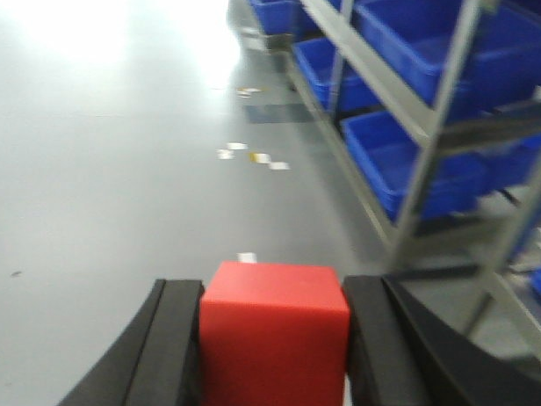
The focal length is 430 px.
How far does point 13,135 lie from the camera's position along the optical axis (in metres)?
1.810

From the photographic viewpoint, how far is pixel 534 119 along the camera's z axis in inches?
45.24

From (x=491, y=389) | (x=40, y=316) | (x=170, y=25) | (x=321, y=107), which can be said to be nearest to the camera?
(x=491, y=389)

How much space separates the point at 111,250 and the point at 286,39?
57.91 inches

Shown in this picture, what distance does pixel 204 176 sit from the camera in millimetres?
1716

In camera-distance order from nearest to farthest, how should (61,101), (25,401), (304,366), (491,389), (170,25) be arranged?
1. (491,389)
2. (304,366)
3. (25,401)
4. (61,101)
5. (170,25)

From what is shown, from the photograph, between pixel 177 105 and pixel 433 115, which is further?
pixel 177 105

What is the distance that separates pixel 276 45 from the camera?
7.527ft

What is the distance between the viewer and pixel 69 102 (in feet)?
6.699

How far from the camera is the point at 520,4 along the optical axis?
1.215m

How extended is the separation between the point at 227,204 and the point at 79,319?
0.621 m

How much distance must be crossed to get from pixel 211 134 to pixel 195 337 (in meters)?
1.892

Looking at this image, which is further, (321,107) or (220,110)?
(220,110)

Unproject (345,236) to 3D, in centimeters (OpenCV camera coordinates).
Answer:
(26.4, 11.9, 153.4)

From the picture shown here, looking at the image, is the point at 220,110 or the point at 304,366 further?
the point at 220,110

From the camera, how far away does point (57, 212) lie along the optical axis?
4.954 feet

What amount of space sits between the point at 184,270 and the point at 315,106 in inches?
37.21

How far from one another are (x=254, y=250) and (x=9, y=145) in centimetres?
111.7

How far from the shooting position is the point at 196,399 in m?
0.096

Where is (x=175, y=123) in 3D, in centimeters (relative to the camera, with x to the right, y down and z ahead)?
(-43.6, -36.5, 197.8)

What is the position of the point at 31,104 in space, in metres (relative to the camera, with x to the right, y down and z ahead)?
(-1.102, -0.457, 2.002)

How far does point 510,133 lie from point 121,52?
6.945 ft

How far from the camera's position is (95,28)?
2702mm
